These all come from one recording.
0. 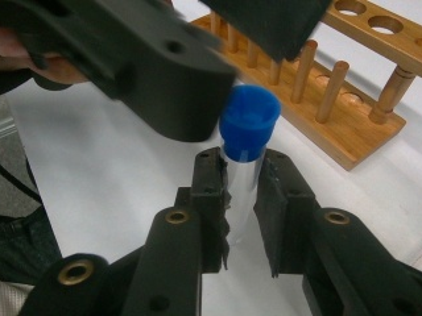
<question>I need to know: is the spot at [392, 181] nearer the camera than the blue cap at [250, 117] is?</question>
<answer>nope</answer>
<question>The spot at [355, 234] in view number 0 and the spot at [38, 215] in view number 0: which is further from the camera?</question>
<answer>spot at [38, 215] in view number 0</answer>
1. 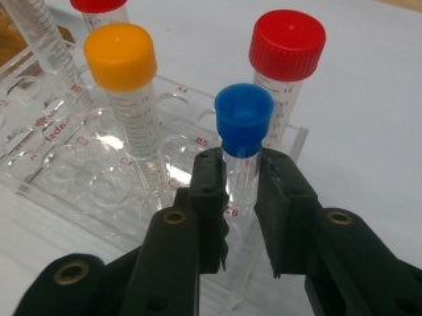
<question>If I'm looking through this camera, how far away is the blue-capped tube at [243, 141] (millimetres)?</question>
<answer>72</answer>
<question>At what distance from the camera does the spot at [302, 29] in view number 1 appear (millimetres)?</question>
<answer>80</answer>
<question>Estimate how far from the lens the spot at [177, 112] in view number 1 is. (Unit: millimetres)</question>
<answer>137</answer>
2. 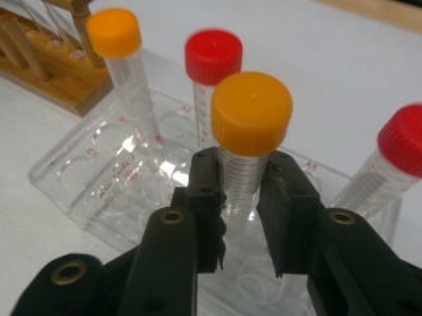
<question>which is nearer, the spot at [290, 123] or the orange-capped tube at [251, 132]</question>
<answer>orange-capped tube at [251, 132]</answer>
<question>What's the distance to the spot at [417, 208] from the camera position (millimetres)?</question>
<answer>203</answer>
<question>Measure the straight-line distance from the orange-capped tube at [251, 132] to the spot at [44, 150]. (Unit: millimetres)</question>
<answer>219</answer>
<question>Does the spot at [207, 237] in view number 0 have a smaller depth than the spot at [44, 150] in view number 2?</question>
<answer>yep</answer>
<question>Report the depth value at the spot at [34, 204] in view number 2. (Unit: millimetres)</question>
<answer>201</answer>
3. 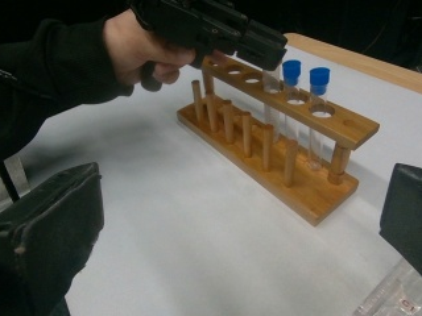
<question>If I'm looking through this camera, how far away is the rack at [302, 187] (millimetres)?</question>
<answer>285</answer>
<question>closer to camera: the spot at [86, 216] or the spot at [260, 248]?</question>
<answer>spot at [86, 216]</answer>
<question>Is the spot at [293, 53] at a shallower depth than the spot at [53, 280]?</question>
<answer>nope</answer>
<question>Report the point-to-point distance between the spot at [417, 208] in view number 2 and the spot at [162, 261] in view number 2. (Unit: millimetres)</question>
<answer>216</answer>
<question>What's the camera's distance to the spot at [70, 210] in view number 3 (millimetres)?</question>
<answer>70</answer>
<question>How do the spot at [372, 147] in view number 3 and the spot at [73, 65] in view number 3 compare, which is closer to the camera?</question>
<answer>spot at [73, 65] in view number 3</answer>
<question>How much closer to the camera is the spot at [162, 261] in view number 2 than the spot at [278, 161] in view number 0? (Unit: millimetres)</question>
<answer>38</answer>
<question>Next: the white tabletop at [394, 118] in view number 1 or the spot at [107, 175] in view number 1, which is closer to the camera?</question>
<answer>spot at [107, 175] in view number 1</answer>
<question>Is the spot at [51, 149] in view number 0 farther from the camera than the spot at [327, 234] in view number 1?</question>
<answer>yep</answer>
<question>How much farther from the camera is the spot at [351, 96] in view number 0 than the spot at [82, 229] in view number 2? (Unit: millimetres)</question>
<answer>66</answer>
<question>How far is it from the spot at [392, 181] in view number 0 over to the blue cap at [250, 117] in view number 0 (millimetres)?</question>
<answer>207</answer>
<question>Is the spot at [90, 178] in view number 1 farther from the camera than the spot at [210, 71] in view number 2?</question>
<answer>yep</answer>
